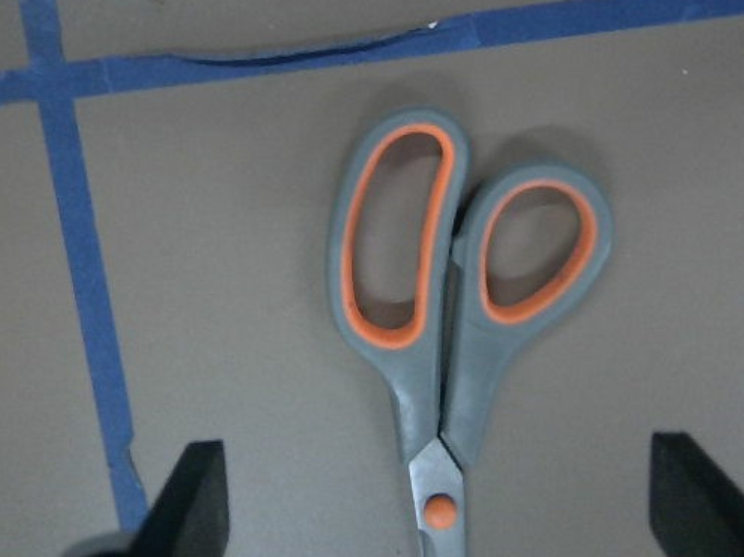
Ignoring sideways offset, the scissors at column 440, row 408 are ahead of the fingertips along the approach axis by 4.3 centimeters.
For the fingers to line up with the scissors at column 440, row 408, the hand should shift 0.5 centimeters to the right.
